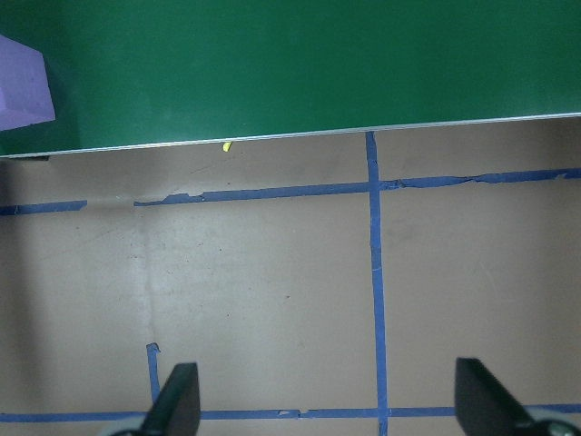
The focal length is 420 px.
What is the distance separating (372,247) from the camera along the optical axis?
43.1cm

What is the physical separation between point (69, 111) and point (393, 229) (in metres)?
0.320

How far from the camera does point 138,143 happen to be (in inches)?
14.16

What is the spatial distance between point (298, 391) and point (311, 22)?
36.5 centimetres

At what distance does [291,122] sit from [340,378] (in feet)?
0.902

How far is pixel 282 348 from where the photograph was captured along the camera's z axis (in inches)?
17.73

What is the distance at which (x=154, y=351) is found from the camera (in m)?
0.463

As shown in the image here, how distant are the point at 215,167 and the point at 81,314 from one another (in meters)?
0.225

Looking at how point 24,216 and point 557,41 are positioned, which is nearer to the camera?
point 557,41

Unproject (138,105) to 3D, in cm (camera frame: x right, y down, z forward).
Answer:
(-13.3, -9.5, 35.7)

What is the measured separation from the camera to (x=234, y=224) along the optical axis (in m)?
0.440

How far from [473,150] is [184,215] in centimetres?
30.0

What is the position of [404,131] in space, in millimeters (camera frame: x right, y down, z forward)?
(109, -85, 416)

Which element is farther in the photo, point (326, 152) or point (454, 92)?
point (326, 152)

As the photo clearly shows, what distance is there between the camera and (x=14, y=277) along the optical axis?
468 millimetres

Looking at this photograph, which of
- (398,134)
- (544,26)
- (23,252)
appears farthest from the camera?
(23,252)

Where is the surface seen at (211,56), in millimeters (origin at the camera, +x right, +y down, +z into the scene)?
(-69, -134, 350)

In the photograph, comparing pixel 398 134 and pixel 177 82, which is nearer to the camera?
pixel 177 82

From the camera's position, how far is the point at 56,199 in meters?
0.454

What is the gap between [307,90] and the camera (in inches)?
13.60

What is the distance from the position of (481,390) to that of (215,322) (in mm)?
364

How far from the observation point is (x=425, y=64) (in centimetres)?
33.6

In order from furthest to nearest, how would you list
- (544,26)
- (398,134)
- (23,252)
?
(23,252) > (398,134) > (544,26)
